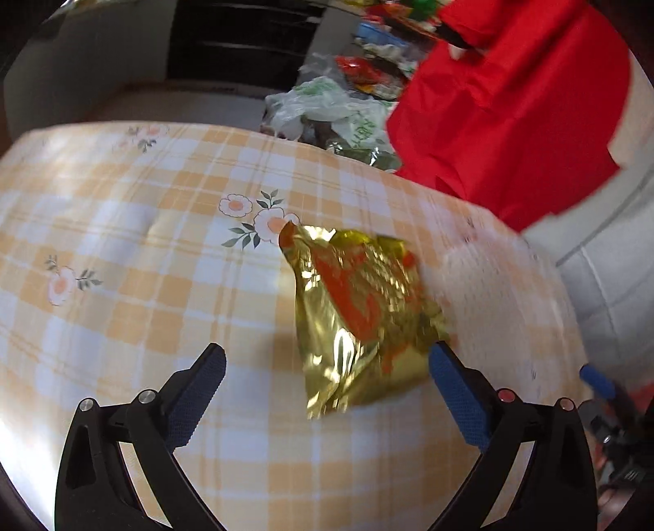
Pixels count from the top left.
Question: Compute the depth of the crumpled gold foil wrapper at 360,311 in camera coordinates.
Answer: 141 mm

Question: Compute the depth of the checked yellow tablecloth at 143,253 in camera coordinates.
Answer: 137 mm

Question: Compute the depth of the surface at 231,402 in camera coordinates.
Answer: 115 mm

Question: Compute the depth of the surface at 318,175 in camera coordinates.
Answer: 238 mm

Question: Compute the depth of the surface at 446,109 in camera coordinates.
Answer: 325 mm

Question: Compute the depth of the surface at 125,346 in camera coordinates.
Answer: 105 mm

